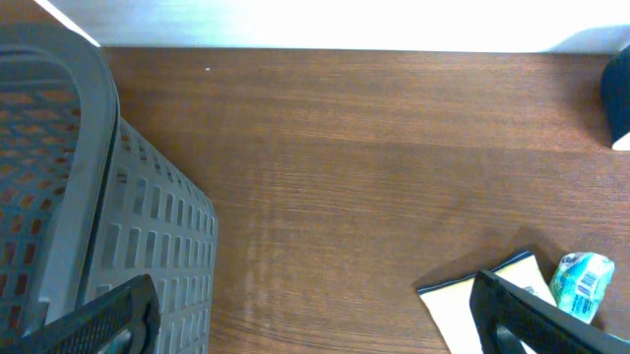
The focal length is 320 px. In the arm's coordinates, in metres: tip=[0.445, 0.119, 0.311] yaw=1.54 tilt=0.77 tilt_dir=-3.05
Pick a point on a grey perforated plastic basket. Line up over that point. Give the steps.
Grey perforated plastic basket: at (82, 244)
Spot straight below the gripper: (344, 280)
Error right in the image: about -0.121 m
Error up in the image: about 0.017 m
Image right, in the arm's axes = (cos(yaw), sin(yaw)) = (cos(1.54), sin(1.54)) = (0.031, 1.000)
Image up, in the arm's axes = (-sin(yaw), cos(yaw)) = (-1.000, 0.031)
Move = error right * image right + error up * image up = -0.121 * (0.031, 1.000) + 0.017 * (-1.000, 0.031) = (-0.021, -0.120) m
New position = tip + move = (0.445, 0.119) + (-0.021, -0.120) = (0.424, -0.001) m
Distance to move = sqrt((-0.021)^2 + (-0.120)^2) = 0.122 m
Lined up before moving (within 0.02 m)? 0.122 >= 0.02, so no
